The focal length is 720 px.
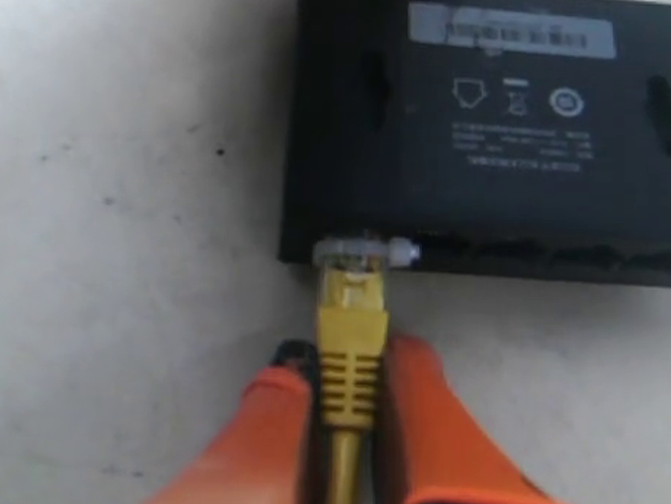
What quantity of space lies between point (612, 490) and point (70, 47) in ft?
0.445

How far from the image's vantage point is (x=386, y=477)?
107 millimetres

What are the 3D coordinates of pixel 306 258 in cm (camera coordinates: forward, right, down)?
(12.6, -0.5, 0.1)

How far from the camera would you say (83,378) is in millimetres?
128

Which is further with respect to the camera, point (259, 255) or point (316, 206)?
point (259, 255)

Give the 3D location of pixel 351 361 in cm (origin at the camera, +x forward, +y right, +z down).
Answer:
(11.2, 0.2, 1.7)

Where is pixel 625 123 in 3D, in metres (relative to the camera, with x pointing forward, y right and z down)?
(0.125, 0.051, -0.023)

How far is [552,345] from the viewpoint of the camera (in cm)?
14.4

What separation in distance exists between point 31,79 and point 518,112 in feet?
0.306

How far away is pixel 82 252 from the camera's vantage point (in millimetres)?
134

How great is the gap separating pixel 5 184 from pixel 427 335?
8.4 cm

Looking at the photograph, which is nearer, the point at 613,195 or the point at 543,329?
the point at 613,195

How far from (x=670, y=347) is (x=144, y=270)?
10.6 cm

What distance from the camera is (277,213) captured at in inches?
5.57

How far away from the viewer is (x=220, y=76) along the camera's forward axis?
0.147 m

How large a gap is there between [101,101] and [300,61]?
4.6cm

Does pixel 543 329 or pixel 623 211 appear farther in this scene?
pixel 543 329

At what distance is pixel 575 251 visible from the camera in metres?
0.123

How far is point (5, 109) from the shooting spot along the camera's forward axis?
0.138 metres

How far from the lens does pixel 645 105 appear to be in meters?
0.127
